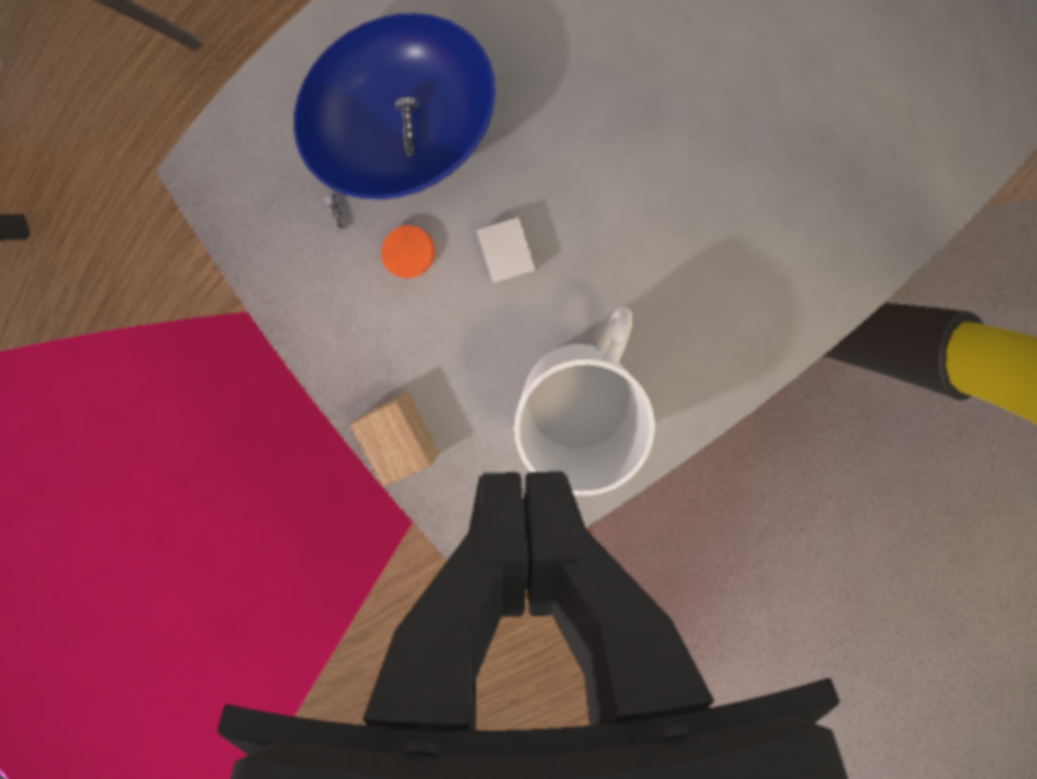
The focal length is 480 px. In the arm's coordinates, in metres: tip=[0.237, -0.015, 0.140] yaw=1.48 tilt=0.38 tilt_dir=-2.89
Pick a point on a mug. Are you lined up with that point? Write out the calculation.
Mug: pixel (585, 413)
Spot straight below the gripper: (543, 374)
Gap right in the picture ≈ 0.033 m
Gap up in the picture ≈ -0.046 m
Picture right, in the arm's axes = (cos(yaw), sin(yaw)) = (cos(1.48), sin(1.48)) = (0.091, 0.996)
Picture up, in the arm's axes = (-sin(yaw), cos(yaw)) = (-0.996, 0.091)
Move = gap right × picture right + gap up × picture up = 0.033 × (0.091, 0.996) + (-0.046) × (-0.996, 0.091) = (0.049, 0.029) m
Goal = tip + move = (0.237, -0.015) + (0.049, 0.029) = (0.286, 0.014) m
Distance to move = √(0.049² + 0.029²) = 0.057 m
Lined up (within 0.02 m)? 0.057 ≥ 0.02, so no
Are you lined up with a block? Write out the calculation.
Block: pixel (505, 250)
Spot straight below the gripper: (543, 374)
Gap right in the picture ≈ -0.030 m
Gap up in the picture ≈ 0.083 m
Picture right, in the arm's axes = (cos(yaw), sin(yaw)) = (cos(1.48), sin(1.48)) = (0.091, 0.996)
Picture up, in the arm's axes = (-sin(yaw), cos(yaw)) = (-0.996, 0.091)
Move = gap right × picture right + gap up × picture up = -0.030 × (0.091, 0.996) + 0.083 × (-0.996, 0.091) = (-0.085, -0.022) m
Goal = tip + move = (0.237, -0.015) + (-0.085, -0.022) = (0.152, -0.037) m
Distance to move = √((-0.085)² + (-0.022)²) = 0.088 m
Lined up (within 0.02 m)? 0.088 ≥ 0.02, so no
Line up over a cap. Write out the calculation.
Cap: pixel (407, 252)
Spot straight below the gripper: (543, 374)
Gap right in the picture ≈ -0.109 m
Gap up in the picture ≈ 0.085 m
Picture right, in the arm's axes = (cos(yaw), sin(yaw)) = (cos(1.48), sin(1.48)) = (0.091, 0.996)
Picture up, in the arm's axes = (-sin(yaw), cos(yaw)) = (-0.996, 0.091)
Move = gap right × picture right + gap up × picture up = -0.109 × (0.091, 0.996) + 0.085 × (-0.996, 0.091) = (-0.095, -0.101) m
Goal = tip + move = (0.237, -0.015) + (-0.095, -0.101) = (0.142, -0.116) m
Distance to move = √((-0.095)² + (-0.101)²) = 0.139 m
Already lined up (within 0.02 m)? 0.139 ≥ 0.02, so no
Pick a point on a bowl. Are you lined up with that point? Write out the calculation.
Bowl: pixel (367, 117)
Spot straight below the gripper: (543, 374)
Gap right in the picture ≈ -0.148 m
Gap up in the picture ≈ 0.210 m
Picture right, in the arm's axes = (cos(yaw), sin(yaw)) = (cos(1.48), sin(1.48)) = (0.091, 0.996)
Picture up, in the arm's axes = (-sin(yaw), cos(yaw)) = (-0.996, 0.091)
Move = gap right × picture right + gap up × picture up = -0.148 × (0.091, 0.996) + 0.210 × (-0.996, 0.091) = (-0.223, -0.128) m
Goal = tip + move = (0.237, -0.015) + (-0.223, -0.128) = (0.014, -0.143) m
Distance to move = √((-0.223)² + (-0.128)²) = 0.257 m
Lined up (within 0.02 m)? 0.257 ≥ 0.02, so no
